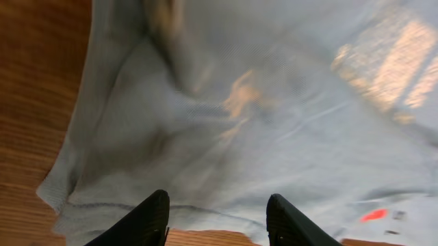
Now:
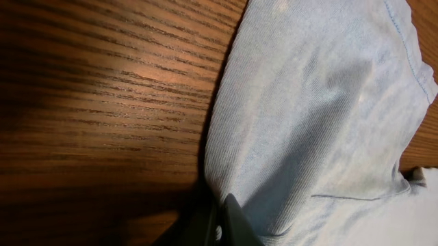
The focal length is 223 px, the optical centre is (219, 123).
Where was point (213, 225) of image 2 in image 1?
on the gripper
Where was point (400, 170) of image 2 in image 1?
out of view
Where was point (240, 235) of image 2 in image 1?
on the gripper
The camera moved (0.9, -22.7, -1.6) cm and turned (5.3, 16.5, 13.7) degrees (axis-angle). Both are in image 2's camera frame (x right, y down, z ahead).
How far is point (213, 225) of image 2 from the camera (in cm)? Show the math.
Match in image 1: it moves with the camera, so can't triangulate
Depth ≈ 7.3 cm
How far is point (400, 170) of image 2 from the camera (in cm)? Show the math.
Match in image 1: out of view, so can't triangulate
Depth ≈ 20.5 cm
